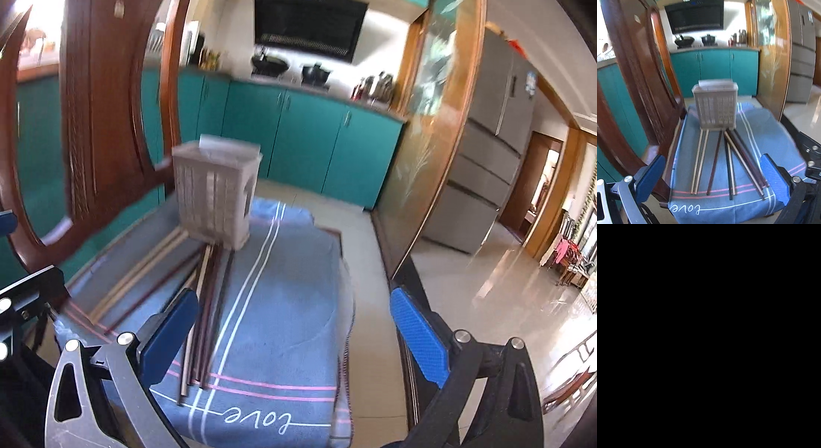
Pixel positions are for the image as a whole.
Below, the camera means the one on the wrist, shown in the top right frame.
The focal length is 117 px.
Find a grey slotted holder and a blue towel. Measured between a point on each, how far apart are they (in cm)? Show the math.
Grey slotted holder: pixel (715, 104), depth ≈ 40.8 cm
Blue towel: pixel (765, 133), depth ≈ 42.9 cm
Difference across the image ≈ 22.3 cm
Depth difference = 42.9 - 40.8 = 2.1 cm
Straight-line distance = sqrt(difference across the image^2 + depth difference^2) = sqrt(22.3^2 + 2.1^2) = 22.4 cm
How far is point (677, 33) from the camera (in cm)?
152.7
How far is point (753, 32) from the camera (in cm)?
142.7
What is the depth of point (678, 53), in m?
1.383
